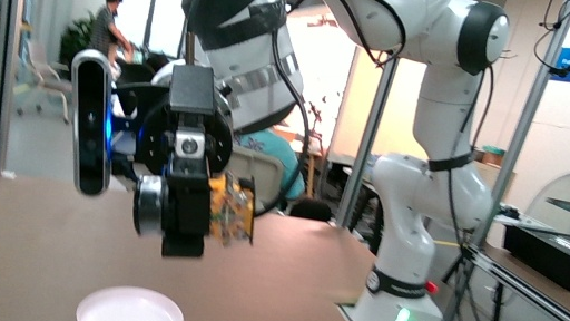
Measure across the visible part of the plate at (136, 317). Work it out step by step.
Real span ~ 18.8 cm
Opposite edges: (77, 320), (183, 320)
Span in the image = 183 - 77 = 106 px
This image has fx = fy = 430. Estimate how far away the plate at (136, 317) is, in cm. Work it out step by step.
Depth = focal length * real span / span in the image = 430 * 18.8 / 106 = 76.3 cm
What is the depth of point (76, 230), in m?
1.13
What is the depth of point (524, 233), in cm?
197.6
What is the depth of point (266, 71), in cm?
48.1
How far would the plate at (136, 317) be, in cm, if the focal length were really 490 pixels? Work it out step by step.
Depth = focal length * real span / span in the image = 490 * 18.8 / 106 = 86.9 cm
